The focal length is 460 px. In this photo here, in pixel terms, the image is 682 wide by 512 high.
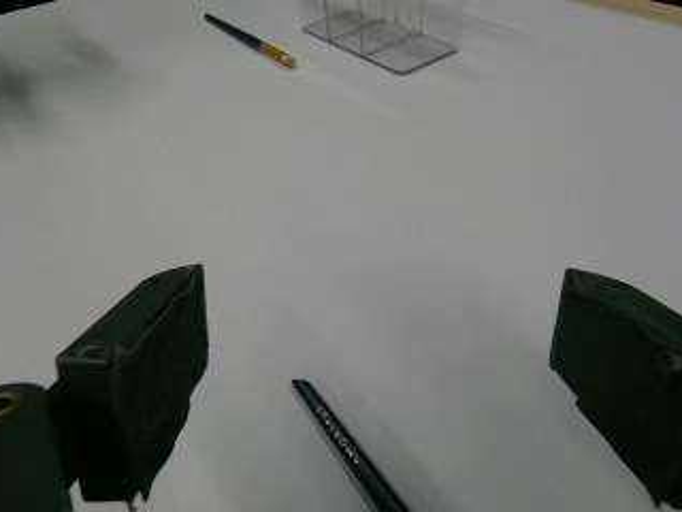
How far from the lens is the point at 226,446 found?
0.152 m

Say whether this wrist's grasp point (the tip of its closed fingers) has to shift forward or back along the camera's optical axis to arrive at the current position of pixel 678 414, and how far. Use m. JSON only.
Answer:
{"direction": "back", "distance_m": 0.046}

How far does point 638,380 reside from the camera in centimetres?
7.4

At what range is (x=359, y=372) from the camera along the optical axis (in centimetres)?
16.7

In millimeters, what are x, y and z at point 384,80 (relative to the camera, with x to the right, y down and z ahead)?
(30, -119, 313)

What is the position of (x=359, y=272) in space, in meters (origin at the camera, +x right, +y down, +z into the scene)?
(0.008, 0.007, 0.199)

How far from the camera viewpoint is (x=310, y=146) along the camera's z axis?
268 millimetres

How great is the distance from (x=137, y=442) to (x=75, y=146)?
289mm

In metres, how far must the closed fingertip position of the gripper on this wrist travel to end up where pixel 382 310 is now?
0.074

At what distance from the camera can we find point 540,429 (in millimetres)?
146

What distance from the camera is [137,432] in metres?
0.066

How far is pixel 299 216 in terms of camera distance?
8.95 inches

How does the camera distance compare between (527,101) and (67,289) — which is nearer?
(67,289)

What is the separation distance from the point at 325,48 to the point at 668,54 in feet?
0.770

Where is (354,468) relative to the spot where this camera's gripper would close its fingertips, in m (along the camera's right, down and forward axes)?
(-0.003, 0.059, 0.030)

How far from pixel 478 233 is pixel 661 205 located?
0.084 m

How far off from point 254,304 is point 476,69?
8.91 inches

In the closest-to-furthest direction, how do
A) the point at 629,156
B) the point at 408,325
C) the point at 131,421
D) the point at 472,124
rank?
1. the point at 131,421
2. the point at 408,325
3. the point at 629,156
4. the point at 472,124

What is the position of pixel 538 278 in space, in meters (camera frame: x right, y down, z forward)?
(0.079, 0.009, 0.187)

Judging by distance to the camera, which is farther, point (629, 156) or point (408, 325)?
point (629, 156)

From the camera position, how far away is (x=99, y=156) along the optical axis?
0.284 m

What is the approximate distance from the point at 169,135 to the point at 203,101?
0.043 m

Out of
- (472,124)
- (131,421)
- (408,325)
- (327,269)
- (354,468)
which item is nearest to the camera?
(131,421)

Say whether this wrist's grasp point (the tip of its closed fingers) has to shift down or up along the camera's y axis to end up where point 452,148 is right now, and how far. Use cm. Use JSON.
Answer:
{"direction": "up", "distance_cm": 6.5}

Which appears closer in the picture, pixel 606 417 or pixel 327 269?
pixel 606 417

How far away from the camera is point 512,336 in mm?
170

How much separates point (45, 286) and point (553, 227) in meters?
0.232
